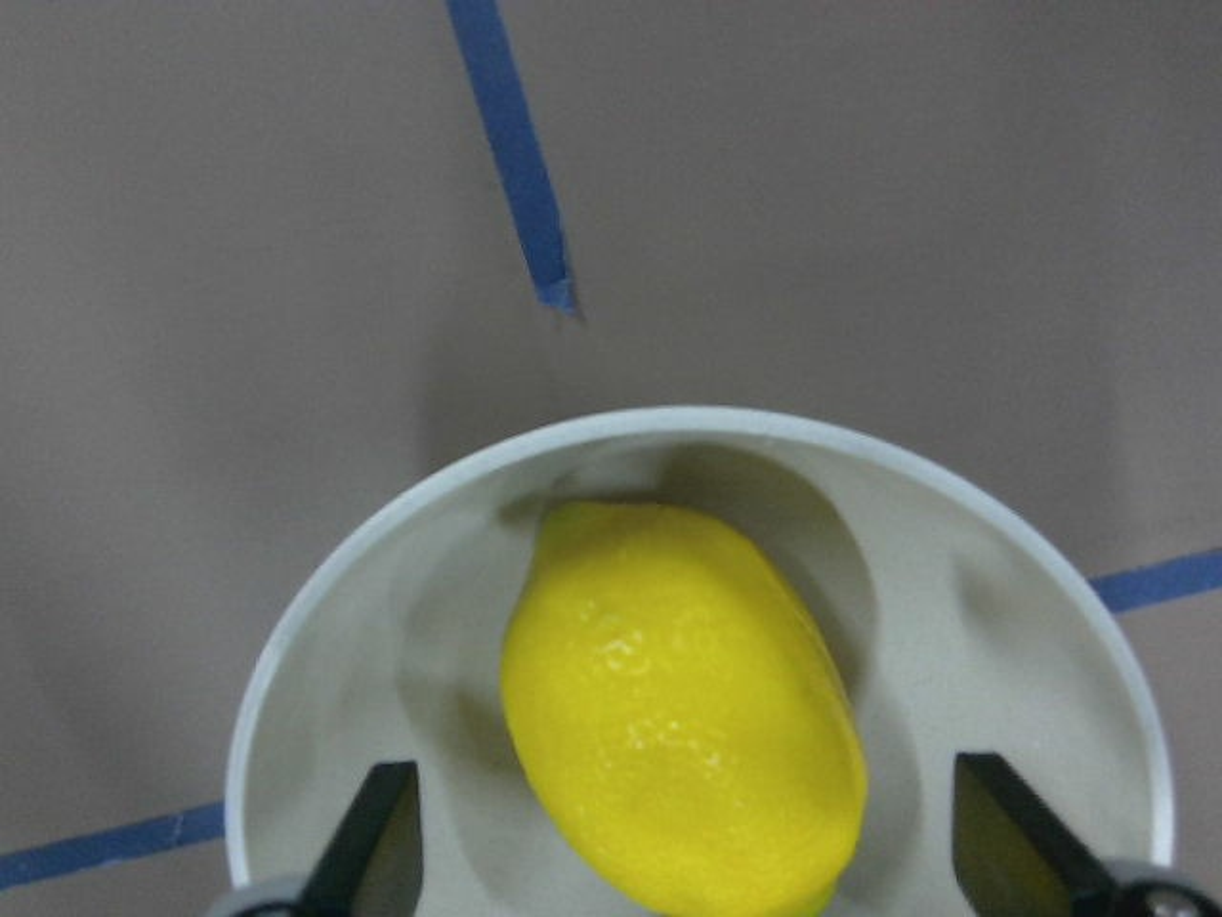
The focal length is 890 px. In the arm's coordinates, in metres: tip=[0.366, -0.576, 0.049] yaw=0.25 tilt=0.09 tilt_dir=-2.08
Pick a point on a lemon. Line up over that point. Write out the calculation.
Lemon: at (680, 707)
Spot straight below the gripper: (680, 778)
Gap right in the image: about 0.001 m
Gap up in the image: about 0.018 m
Image right, in the arm's axes = (cos(yaw), sin(yaw)) = (cos(0.25), sin(0.25)) = (0.969, 0.247)
Image up, in the arm's axes = (-sin(yaw), cos(yaw)) = (-0.247, 0.969)
Move = gap right * image right + gap up * image up = 0.001 * (0.969, 0.247) + 0.018 * (-0.247, 0.969) = (-0.003, 0.018) m
Goal = tip + move = (0.366, -0.576) + (-0.003, 0.018) = (0.363, -0.558) m
Length of the move = sqrt((-0.003)^2 + 0.018^2) = 0.018 m
Lined up before the move (within 0.02 m)? 0.018 < 0.02, so yes
